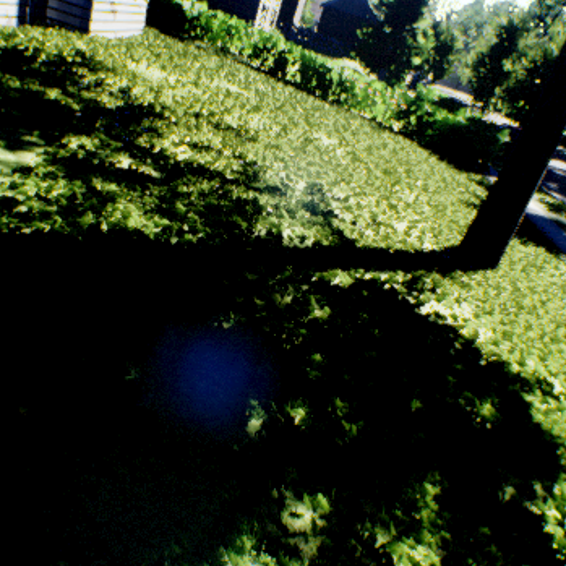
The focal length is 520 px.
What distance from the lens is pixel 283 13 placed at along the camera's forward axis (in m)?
48.6

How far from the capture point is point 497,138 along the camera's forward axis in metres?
20.9

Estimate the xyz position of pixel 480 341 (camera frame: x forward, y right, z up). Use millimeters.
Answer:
(6997, 2609, -763)

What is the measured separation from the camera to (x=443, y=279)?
8438 millimetres

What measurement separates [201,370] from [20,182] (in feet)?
9.62

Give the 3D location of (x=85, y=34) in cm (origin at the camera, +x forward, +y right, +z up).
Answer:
(1280, -502, 630)

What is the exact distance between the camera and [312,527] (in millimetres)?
3178

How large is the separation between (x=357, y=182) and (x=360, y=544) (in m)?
9.17

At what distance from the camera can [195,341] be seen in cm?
418

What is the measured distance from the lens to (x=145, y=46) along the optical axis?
15.3 metres

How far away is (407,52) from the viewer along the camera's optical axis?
4330 cm

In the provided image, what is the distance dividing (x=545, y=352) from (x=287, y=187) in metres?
4.64

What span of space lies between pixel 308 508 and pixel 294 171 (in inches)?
301

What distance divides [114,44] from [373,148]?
8.13 meters

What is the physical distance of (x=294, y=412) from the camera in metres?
3.79

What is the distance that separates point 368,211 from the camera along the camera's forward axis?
32.8 ft

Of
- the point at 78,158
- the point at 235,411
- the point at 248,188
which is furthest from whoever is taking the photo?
the point at 248,188

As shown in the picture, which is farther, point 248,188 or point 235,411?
point 248,188

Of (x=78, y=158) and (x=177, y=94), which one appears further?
(x=177, y=94)

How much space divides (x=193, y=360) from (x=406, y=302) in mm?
3669

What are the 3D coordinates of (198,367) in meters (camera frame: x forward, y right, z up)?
(3.92, -0.64, -0.63)

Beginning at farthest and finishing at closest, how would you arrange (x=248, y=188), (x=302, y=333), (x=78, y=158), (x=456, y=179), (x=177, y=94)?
(x=456, y=179) > (x=177, y=94) > (x=248, y=188) > (x=78, y=158) > (x=302, y=333)
